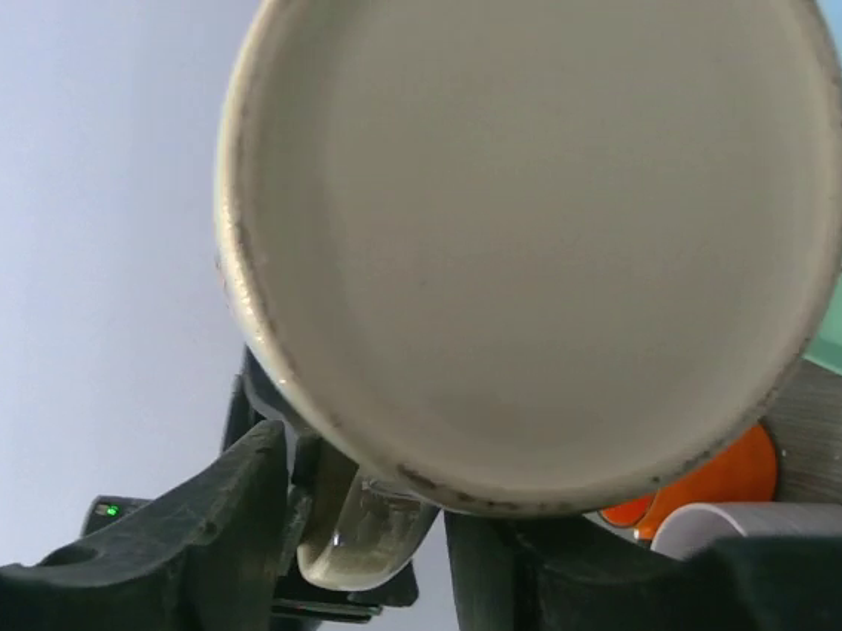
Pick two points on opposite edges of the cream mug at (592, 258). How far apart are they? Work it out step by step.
Actual span ≈ 8.9 cm
Edges: (219, 258), (839, 258)
Apparent span = 839 - 219 = 620 px
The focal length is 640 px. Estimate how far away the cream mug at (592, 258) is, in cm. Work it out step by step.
Depth = focal length * actual span / apparent span = 640 * 8.9 / 620 = 9.2 cm
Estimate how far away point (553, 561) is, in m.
0.073
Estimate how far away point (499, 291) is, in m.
0.091
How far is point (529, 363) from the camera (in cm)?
9.2
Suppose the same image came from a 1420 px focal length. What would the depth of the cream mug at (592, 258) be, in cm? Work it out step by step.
Depth = focal length * actual span / apparent span = 1420 * 8.9 / 620 = 20.4 cm
